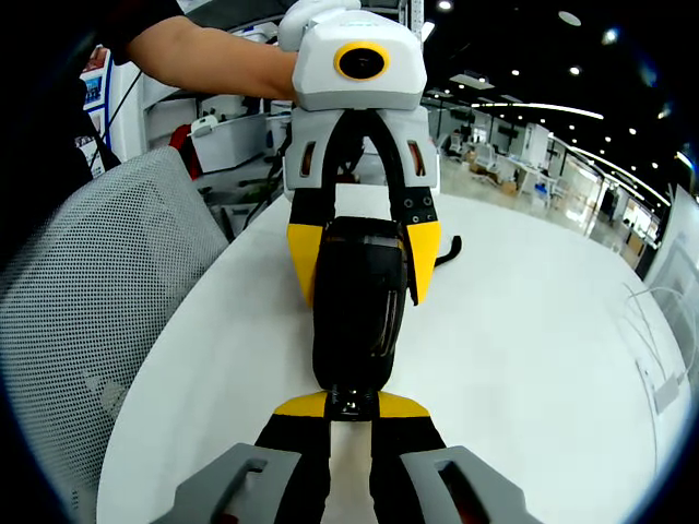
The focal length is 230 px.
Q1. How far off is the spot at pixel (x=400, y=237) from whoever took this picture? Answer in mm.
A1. 112

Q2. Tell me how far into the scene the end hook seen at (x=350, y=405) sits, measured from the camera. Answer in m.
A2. 0.105

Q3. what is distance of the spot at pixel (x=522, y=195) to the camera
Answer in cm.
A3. 334.5

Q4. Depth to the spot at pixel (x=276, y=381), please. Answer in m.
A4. 0.133

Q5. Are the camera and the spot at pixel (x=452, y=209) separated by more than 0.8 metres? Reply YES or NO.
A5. NO

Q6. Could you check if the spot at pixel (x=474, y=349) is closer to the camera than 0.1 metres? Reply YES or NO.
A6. NO

